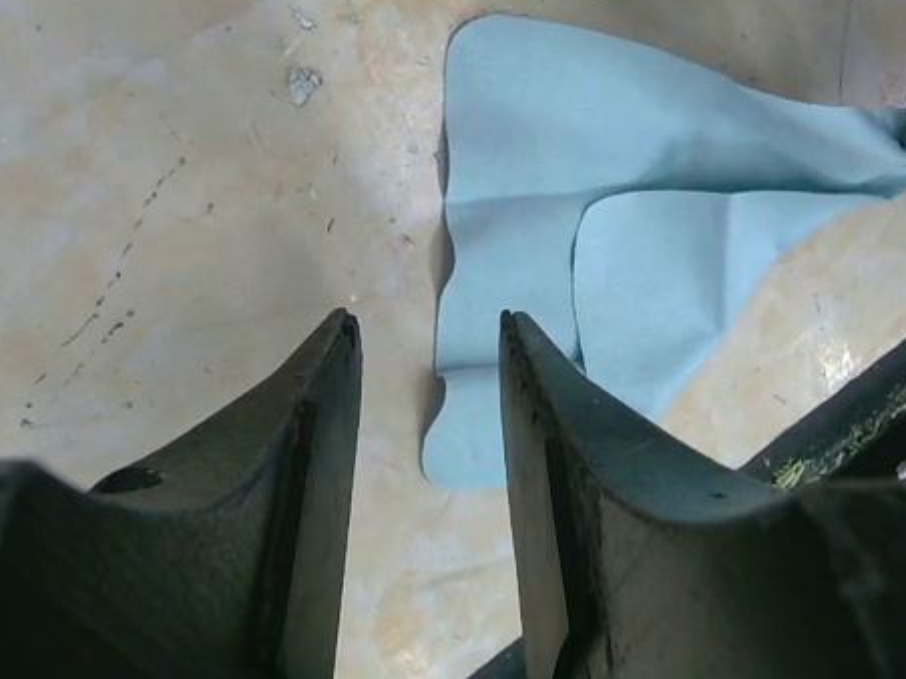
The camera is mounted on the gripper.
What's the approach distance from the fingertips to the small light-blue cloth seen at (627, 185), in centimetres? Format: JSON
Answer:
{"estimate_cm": 6.7}
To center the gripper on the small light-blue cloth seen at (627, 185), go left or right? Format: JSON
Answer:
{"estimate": "right"}
